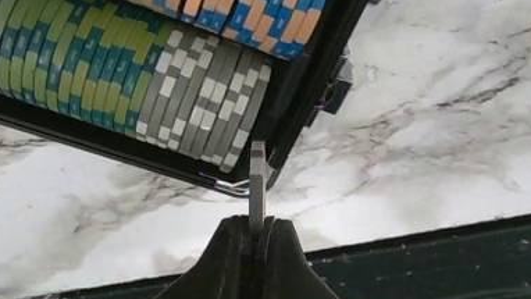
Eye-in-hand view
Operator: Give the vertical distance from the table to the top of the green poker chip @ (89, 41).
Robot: 1.9in
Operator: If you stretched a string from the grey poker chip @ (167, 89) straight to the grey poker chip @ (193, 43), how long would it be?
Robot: 0.6in
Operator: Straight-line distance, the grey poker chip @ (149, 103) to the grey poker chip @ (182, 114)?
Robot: 0.4in
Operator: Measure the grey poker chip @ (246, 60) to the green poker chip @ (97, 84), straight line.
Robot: 1.7in
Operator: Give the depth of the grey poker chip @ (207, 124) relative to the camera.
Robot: 6.3in
